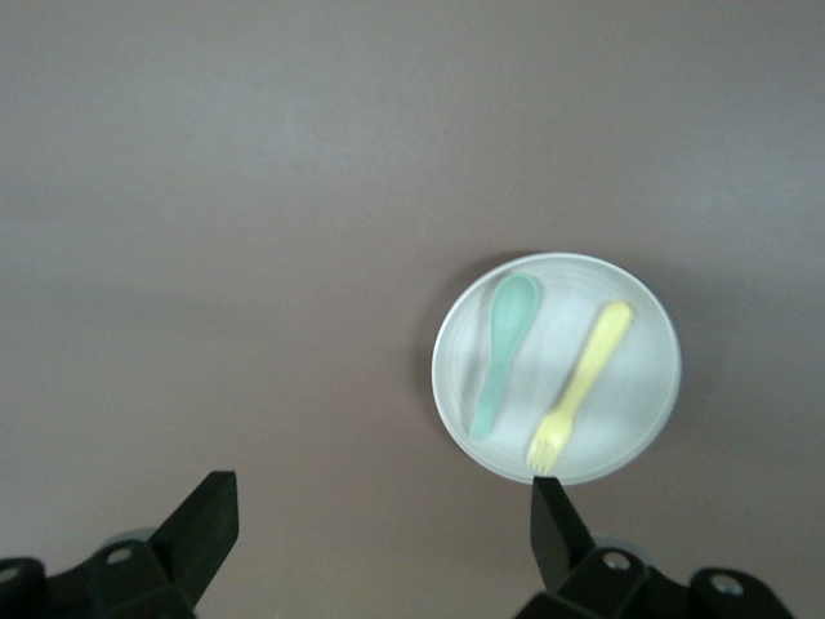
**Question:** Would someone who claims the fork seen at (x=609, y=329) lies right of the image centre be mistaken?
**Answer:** no

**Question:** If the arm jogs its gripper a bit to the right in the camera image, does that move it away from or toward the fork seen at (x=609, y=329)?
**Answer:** toward

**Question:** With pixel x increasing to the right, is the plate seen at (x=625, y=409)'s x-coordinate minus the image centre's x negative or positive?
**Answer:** positive

